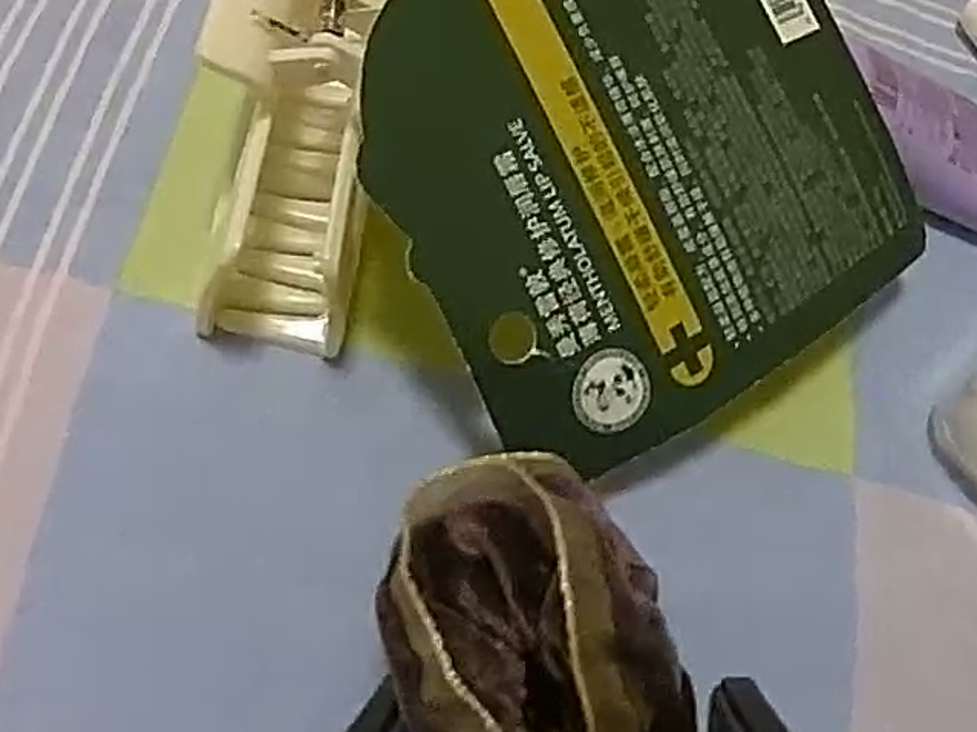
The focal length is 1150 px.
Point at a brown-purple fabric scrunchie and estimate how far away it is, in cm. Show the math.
Pixel: (542, 689)
Opposite edges: (402, 707), (663, 624)
Size in pixels = sqrt((663 - 402)^2 + (707 - 624)^2) = 274 px
Actual size: about 3.3 cm
Depth = focal length * actual size / size in pixels = 1150 * 3.3 / 274 = 13.9 cm
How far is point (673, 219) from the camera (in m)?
0.195
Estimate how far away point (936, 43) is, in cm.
29.4
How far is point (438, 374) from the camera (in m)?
0.207
